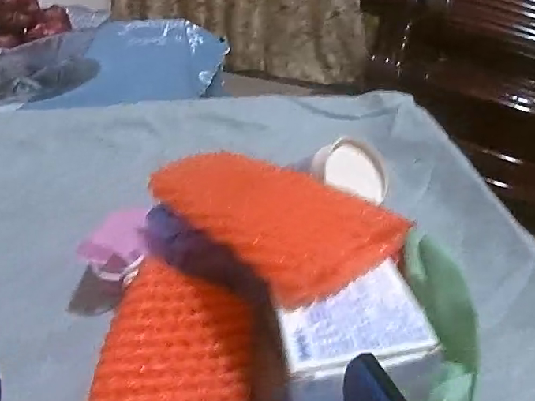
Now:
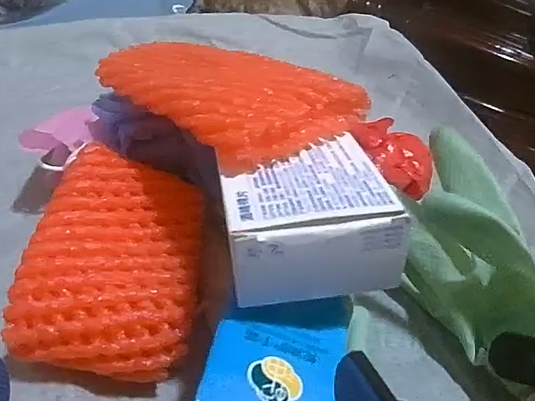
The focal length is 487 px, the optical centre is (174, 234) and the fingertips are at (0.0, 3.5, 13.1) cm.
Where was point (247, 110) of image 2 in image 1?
[301, 249]
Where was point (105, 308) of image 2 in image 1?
out of view
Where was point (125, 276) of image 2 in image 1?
[190, 393]
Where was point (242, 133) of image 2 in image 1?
[298, 273]
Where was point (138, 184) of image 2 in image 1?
[195, 301]
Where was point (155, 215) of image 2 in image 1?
[211, 331]
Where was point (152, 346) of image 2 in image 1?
out of view
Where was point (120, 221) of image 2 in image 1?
[182, 340]
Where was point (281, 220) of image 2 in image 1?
[334, 359]
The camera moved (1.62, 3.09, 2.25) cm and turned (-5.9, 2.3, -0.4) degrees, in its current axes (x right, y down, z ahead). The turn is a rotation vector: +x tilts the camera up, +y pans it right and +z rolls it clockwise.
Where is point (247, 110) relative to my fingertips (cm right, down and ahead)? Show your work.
In image 1: (301, 249)
Lens distortion: small
Without the rotation = (301, 249) rotated by (5.9, -2.3, 0.4) degrees = (281, 200)
Disparity in y = 200 - 110 = 90 px
Pixels from centre = 200 - 234 = -34 px
Depth = (focal length * move down - pixels from centre * move ahead) / disparity = (487 * 3.09 - (-34) * 2.25) / 90 = (1504.83 - (-76.5)) / 90 = 1581.33 / 90 = 17.6 cm
Right of the camera ~ 2.7 cm
Down from the camera ~ -4.7 cm
Offset = (right, down, depth) - fingertips = (2.7, -4.7, 17.6) - (0.0, 3.5, 13.1) = (2.7, -8.2, 4.5) cm
If I closed now, would that point be between the fingertips? no
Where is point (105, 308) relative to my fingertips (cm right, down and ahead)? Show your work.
In image 1: out of view, so can't triangulate
Depth by eye ~ 17.2 cm
Right of the camera = (x - centre x) * depth / focal length = (105 - 174) * 17.2 / 487 = -2.4 cm
Down from the camera = (y - centre y) * depth / focal length = (308 - 234) * 17.2 / 487 = 2.6 cm
Offset = (right, down, depth) - fingertips = (-2.4, 2.6, 17.2) - (0.0, 3.5, 13.1) = (-2.4, -0.9, 4.1) cm
If I closed now, would that point be between the fingertips? no
